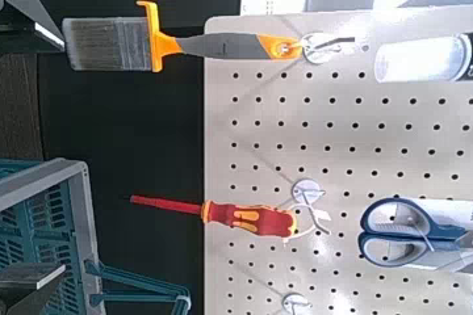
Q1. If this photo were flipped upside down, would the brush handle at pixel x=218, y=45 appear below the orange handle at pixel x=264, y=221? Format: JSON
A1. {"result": "yes"}

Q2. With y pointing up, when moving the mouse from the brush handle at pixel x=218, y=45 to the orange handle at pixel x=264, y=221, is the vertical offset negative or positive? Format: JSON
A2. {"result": "negative"}

